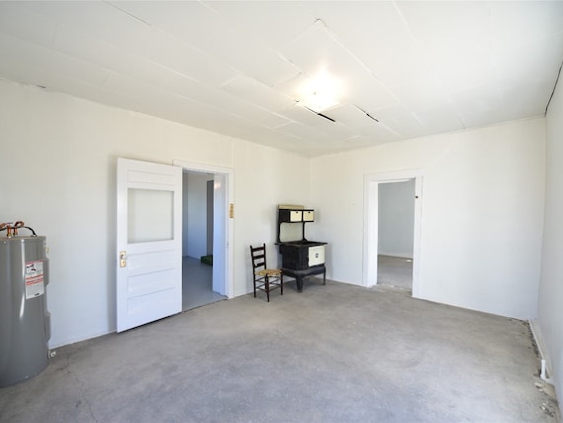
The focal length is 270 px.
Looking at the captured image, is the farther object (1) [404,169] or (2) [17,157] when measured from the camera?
(1) [404,169]

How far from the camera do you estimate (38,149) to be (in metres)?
2.53

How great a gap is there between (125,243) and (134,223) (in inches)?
12.9

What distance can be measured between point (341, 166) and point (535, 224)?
2.97m

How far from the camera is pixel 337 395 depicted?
2.08 meters

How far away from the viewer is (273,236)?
16.8 feet

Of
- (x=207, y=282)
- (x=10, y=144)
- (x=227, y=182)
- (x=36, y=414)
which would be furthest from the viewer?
(x=207, y=282)

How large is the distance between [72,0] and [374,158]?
4585 mm

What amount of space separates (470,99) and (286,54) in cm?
222

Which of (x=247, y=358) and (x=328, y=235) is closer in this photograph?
(x=247, y=358)

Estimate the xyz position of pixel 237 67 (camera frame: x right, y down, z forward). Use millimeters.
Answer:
(-383, -1242, 2286)

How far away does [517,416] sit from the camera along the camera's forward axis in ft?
6.40

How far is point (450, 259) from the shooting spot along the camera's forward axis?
167 inches

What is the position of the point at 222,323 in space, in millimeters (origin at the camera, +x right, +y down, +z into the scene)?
(-766, 1427, 3354)

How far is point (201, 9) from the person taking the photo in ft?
5.32

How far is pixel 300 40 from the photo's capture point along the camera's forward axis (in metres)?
1.94

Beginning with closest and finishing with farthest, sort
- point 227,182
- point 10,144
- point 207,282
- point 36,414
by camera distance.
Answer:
1. point 36,414
2. point 10,144
3. point 227,182
4. point 207,282

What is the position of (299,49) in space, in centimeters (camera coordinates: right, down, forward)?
(13, -124, 204)

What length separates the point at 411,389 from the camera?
219 centimetres

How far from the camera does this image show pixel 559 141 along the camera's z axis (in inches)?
101

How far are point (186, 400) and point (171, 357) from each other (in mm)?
670

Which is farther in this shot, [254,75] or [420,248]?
[420,248]

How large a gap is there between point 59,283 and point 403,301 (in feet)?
15.1
